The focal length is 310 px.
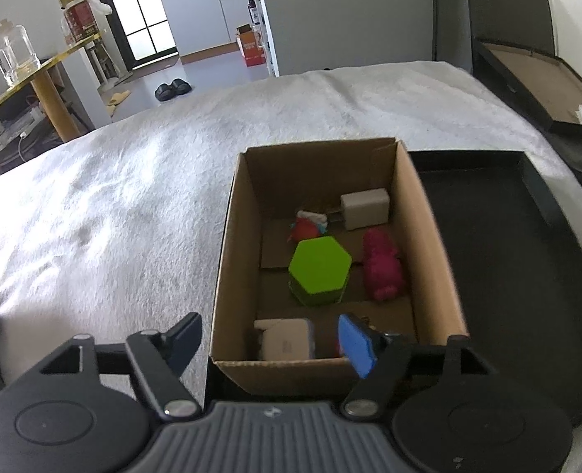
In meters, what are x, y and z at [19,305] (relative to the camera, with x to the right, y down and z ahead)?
(-0.411, 0.103, 0.325)

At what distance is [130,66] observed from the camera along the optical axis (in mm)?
2528

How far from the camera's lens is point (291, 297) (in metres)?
0.281

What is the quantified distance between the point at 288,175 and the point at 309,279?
0.113m

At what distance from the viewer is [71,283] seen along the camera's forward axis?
1.101ft

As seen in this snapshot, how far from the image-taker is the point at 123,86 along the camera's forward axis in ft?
7.540

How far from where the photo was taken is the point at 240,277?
23.3 cm

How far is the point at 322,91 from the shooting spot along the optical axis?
576 millimetres

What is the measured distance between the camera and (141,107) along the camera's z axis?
182.3cm

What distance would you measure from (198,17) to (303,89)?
2.222 metres

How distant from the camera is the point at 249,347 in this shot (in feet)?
0.732

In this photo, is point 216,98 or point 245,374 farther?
point 216,98

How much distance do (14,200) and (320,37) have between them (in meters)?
1.494

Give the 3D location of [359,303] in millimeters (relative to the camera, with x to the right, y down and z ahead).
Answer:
(61, 59, 267)

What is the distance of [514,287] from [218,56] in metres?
2.684

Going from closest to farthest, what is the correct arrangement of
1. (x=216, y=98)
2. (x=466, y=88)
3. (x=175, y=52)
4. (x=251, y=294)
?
(x=251, y=294), (x=466, y=88), (x=216, y=98), (x=175, y=52)

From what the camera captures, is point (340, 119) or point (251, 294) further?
point (340, 119)

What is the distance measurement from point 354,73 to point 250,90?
23.8 centimetres

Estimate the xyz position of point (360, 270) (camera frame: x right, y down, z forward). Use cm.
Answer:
(6.6, 3.2, 28.9)

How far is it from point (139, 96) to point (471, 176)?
2376 millimetres

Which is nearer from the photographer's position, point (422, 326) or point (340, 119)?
point (422, 326)

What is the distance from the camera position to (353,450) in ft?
0.153

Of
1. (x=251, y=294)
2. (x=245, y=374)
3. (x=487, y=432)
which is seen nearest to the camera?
(x=487, y=432)
